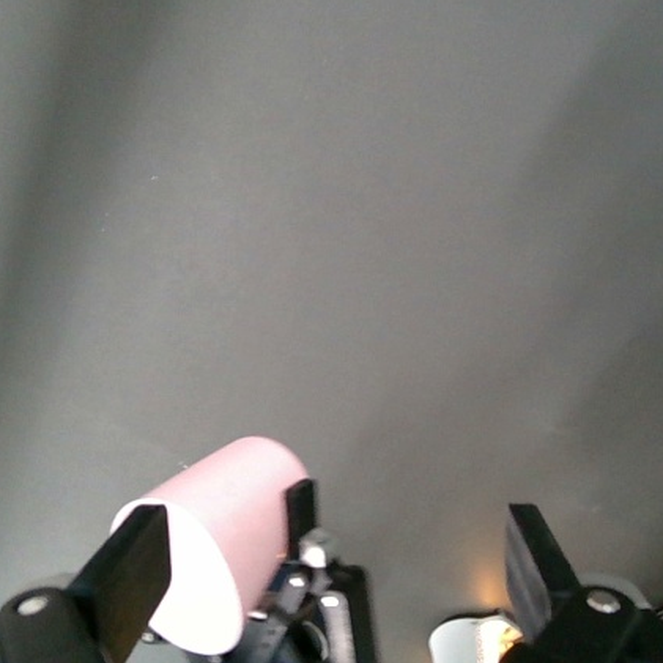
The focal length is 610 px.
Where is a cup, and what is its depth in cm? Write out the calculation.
Position in the image: (229, 525)
Opposite edges: (181, 471), (259, 600)
Apparent span = sqrt((259 - 181)**2 + (600 - 471)**2) = 151 px
Physical span ~ 7.8 cm
Depth = focal length * physical span / apparent span = 610 * 7.8 / 151 = 31.5 cm
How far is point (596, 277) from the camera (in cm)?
70.9
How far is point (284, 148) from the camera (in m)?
0.685
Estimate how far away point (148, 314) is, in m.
0.808
